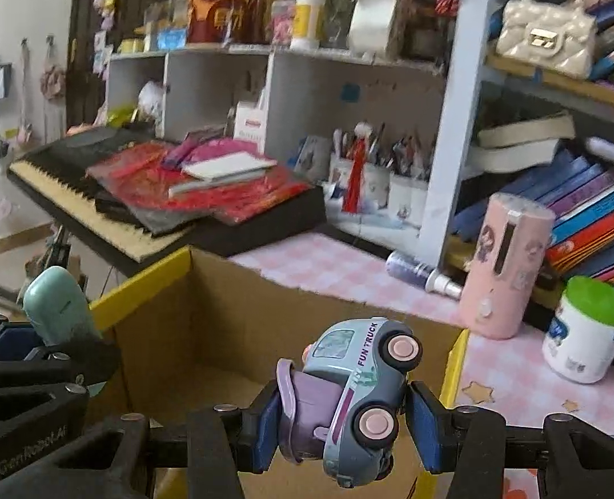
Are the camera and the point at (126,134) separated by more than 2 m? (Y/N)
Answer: N
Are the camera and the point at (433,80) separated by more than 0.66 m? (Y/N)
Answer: Y
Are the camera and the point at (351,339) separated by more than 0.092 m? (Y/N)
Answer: Y
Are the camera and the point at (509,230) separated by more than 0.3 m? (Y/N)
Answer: Y
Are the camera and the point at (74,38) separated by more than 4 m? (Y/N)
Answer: N
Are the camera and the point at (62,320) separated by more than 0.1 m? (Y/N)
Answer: Y
